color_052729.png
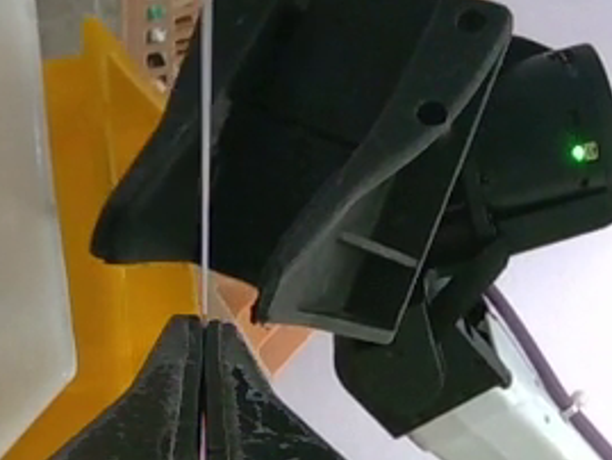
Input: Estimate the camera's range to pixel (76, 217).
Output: Approximately 300 mm.
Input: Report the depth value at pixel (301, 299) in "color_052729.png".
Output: Approximately 235 mm.
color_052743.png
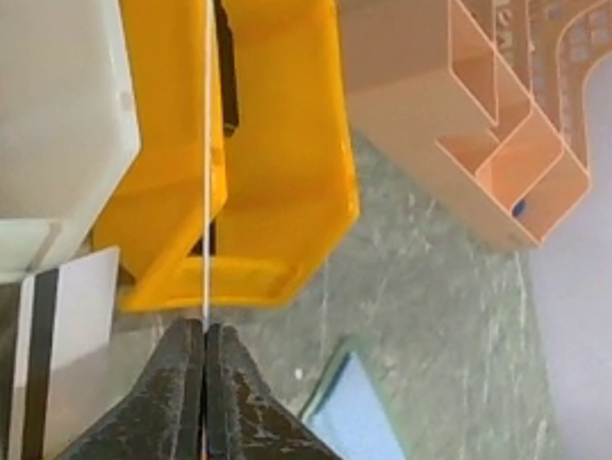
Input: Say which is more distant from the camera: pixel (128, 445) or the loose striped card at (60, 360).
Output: The loose striped card at (60, 360).
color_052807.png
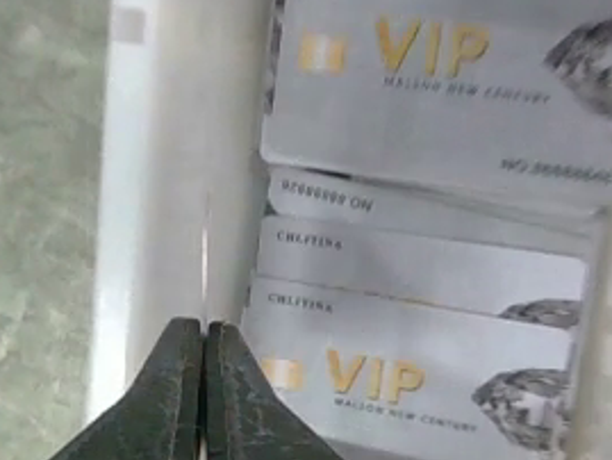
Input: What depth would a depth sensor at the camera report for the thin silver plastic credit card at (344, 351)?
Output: Approximately 250 mm.
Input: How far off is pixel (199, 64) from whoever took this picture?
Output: Approximately 198 mm.
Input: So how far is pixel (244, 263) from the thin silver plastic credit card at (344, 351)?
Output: Approximately 37 mm.
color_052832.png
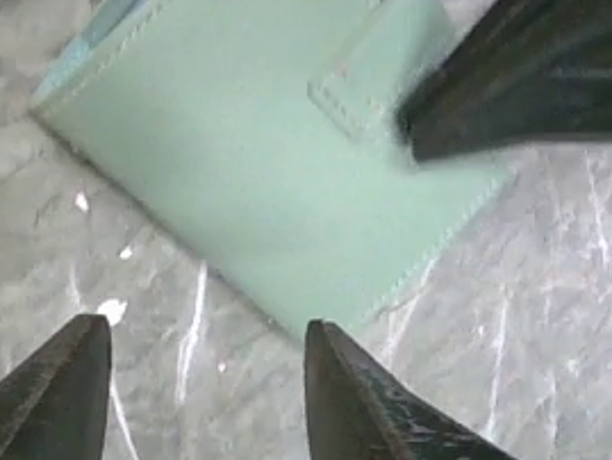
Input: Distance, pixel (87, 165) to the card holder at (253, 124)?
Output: Approximately 42 mm.
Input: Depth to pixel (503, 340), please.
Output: Approximately 318 mm.
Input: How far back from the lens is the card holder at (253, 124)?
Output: Approximately 210 mm.
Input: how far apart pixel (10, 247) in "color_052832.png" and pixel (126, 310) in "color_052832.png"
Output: Approximately 35 mm.
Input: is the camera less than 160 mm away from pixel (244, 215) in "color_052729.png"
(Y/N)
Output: N.
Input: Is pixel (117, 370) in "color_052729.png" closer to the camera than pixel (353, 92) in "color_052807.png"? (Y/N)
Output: N.
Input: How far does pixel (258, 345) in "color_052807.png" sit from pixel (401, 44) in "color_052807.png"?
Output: Approximately 92 mm.
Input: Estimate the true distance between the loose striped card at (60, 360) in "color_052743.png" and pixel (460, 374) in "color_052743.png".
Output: Approximately 462 mm.
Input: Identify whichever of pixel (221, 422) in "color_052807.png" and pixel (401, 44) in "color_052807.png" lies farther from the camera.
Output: Pixel (401, 44) in "color_052807.png".
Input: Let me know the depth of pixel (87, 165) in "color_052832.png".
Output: Approximately 214 mm.
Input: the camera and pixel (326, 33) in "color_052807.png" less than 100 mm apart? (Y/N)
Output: N.
